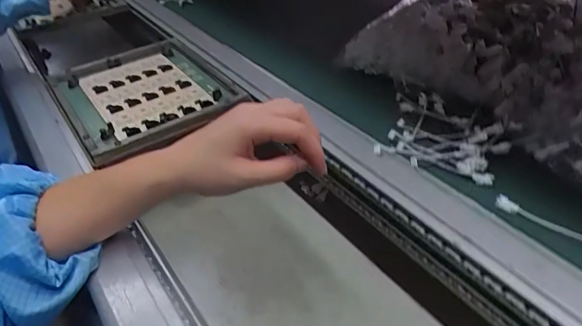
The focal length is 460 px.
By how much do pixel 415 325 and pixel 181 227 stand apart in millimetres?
283

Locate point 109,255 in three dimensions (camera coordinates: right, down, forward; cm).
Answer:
(-15.2, 7.8, 38.0)

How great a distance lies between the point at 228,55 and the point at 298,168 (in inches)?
13.51

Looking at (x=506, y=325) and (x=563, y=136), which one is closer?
(x=506, y=325)

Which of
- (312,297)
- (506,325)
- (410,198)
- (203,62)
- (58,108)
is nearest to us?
(506,325)

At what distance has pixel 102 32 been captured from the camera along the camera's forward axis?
1043 millimetres

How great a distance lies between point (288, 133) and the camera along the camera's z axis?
35.8 cm

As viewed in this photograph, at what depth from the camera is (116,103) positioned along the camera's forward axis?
1.906 ft

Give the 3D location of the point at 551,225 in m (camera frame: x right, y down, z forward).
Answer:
(0.219, 0.053, 0.384)

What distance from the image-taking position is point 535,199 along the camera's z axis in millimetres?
402

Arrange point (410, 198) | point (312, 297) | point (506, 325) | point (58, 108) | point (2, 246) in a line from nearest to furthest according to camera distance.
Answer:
point (2, 246) < point (506, 325) < point (410, 198) < point (312, 297) < point (58, 108)

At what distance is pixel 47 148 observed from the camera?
1.628ft

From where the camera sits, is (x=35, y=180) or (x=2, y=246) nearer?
(x=2, y=246)

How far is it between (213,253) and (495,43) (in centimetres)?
39.2

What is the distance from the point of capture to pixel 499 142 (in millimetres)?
454

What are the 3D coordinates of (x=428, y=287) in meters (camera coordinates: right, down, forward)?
(0.169, 0.154, 0.561)

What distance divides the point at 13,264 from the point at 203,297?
0.197 metres

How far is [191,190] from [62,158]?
20.2 centimetres

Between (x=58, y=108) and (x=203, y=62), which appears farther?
(x=203, y=62)

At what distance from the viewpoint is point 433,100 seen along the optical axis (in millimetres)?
528

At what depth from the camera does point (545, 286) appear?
1.132ft

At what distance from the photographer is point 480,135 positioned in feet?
1.525

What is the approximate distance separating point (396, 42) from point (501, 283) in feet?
1.040
